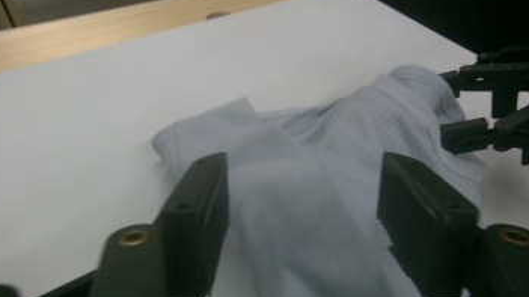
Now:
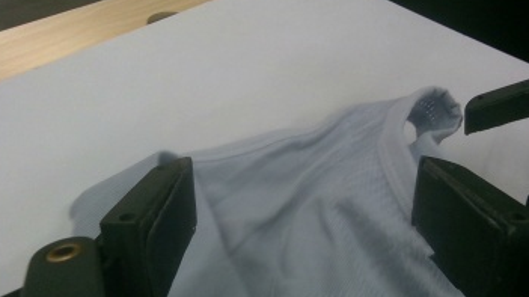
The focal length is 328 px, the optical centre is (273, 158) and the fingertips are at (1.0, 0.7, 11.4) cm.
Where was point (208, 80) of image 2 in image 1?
[254, 67]
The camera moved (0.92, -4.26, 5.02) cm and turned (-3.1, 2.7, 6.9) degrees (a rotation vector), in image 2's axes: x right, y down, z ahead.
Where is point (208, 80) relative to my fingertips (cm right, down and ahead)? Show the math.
Match in image 1: (254, 67)
Lens distortion: small
Without the rotation = (254, 67) rotated by (3.1, -2.7, -6.9) degrees = (226, 51)
Shift in y = 51 - 80 = -29 px
Pixels from centre = 51 - 158 = -107 px
Depth = (focal length * move down - pixels from centre * move ahead) / shift = (328 * (-4.26) - (-107) * 5.02) / (-29) = (-1397.28 - (-537.14)) / (-29) = -860.14 / (-29) = 29.7 cm
Right of the camera = (x - centre x) * depth / focal length = (208 - 273) * 29.7 / 328 = -5.9 cm
Down from the camera = (y - centre y) * depth / focal length = (80 - 158) * 29.7 / 328 = -7.1 cm
From the fingertips = (right, down, depth) - fingertips = (-5.9, -7.1, 29.7) - (1.0, 0.7, 11.4) = (-6.9, -7.8, 18.3) cm
Between the fingers? no
